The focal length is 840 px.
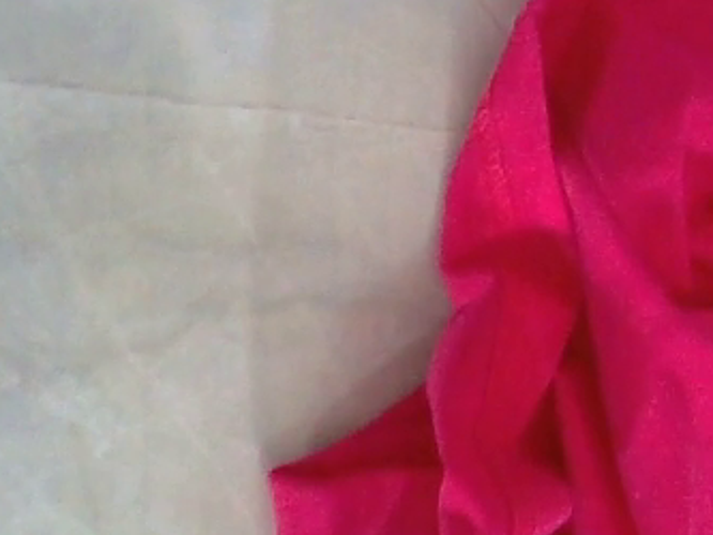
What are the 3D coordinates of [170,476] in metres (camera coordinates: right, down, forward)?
(-0.045, 0.051, 0.207)

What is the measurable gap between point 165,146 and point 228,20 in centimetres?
3.0

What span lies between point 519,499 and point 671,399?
4.5cm

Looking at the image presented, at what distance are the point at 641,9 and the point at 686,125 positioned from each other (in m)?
0.03

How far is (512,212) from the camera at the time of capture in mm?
200

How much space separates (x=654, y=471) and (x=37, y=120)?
0.16 metres

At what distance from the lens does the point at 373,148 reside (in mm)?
203

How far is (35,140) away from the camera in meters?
0.18

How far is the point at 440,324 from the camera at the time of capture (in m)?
0.22

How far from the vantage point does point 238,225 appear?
0.20 metres

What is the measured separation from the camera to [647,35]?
199 millimetres

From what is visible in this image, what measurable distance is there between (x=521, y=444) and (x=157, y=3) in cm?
12.6

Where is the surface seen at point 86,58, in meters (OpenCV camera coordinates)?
(-0.054, -0.042, 0.185)

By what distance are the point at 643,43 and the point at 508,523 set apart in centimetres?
11.8

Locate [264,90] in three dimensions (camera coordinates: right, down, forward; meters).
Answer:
(-0.020, -0.039, 0.195)

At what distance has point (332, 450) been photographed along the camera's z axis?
0.21 meters

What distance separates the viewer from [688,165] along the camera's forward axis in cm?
20.2

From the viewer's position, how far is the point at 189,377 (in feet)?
0.67
